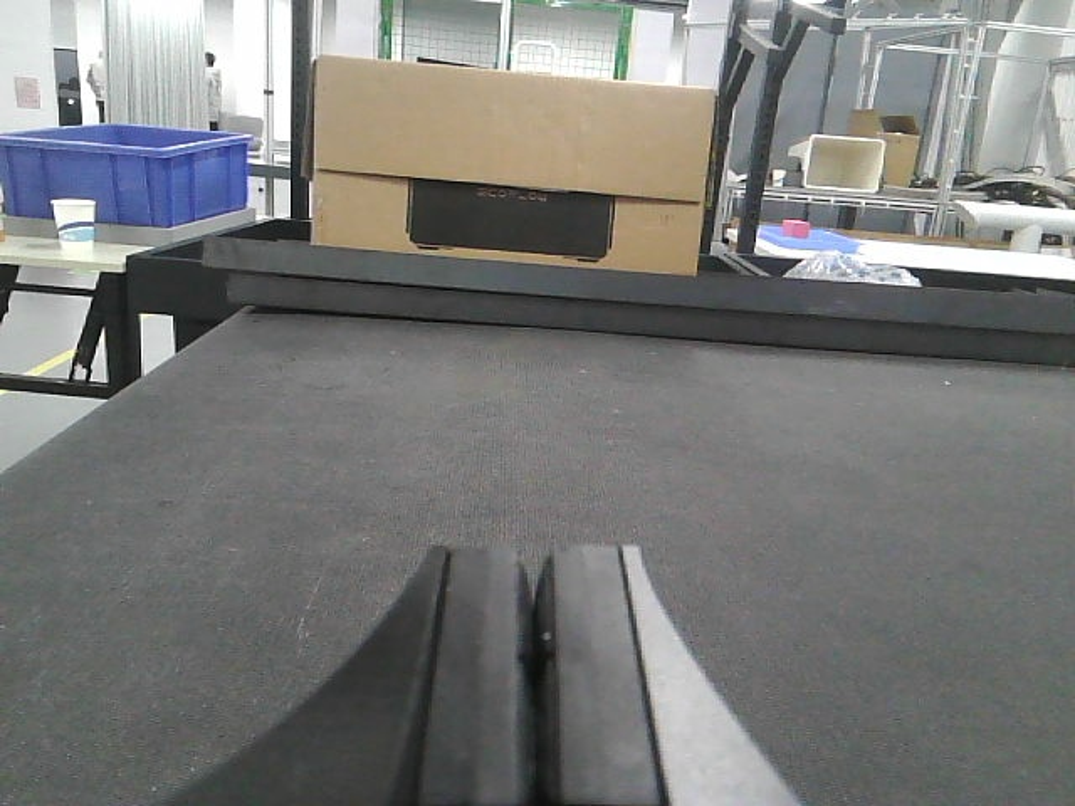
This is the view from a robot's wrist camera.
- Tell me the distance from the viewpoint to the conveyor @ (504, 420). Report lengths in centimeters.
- The conveyor @ (504, 420) sits about 66.9cm away.
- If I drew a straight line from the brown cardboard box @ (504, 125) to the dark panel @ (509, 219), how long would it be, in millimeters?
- About 103mm.
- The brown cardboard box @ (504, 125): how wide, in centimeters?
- It's about 20.5cm across.
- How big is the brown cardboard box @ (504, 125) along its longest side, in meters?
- Estimated 0.448m.
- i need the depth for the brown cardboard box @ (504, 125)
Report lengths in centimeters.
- Close to 92.2cm.
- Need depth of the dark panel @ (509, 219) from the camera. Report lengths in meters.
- The dark panel @ (509, 219) sits about 0.946m away.
